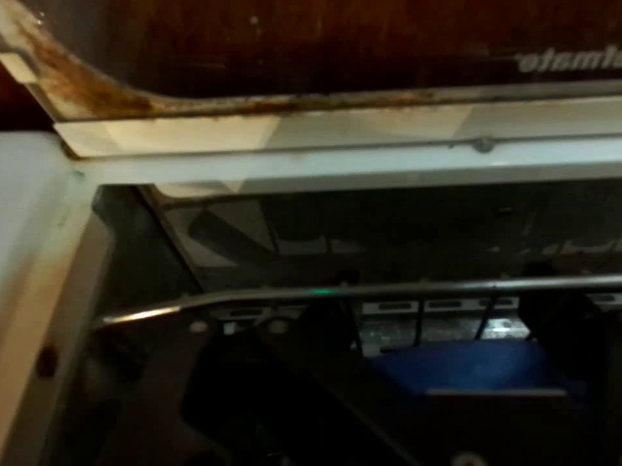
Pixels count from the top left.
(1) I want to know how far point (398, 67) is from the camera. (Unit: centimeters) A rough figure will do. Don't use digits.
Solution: Fourteen centimetres.
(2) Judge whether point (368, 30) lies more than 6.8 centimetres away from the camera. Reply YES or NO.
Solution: YES.
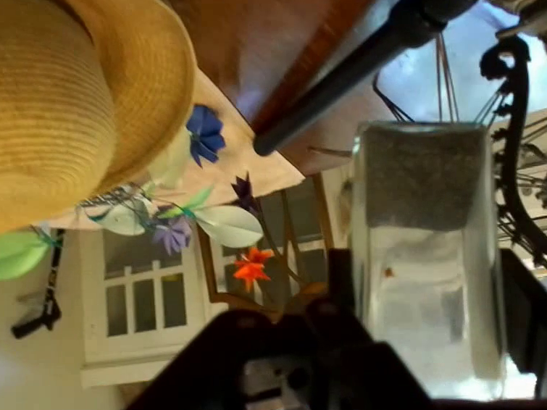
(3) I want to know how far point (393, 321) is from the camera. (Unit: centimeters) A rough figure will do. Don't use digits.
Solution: Fourteen centimetres.
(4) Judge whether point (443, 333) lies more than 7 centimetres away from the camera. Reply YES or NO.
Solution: YES.
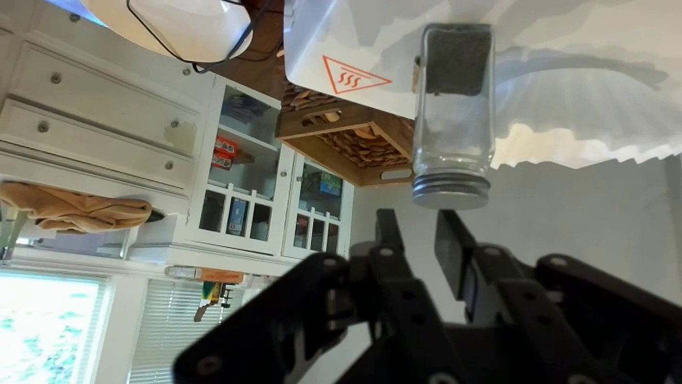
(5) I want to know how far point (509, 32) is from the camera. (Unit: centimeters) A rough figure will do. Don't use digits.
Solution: Twenty-three centimetres.
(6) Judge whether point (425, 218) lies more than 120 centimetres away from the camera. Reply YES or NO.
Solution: YES.
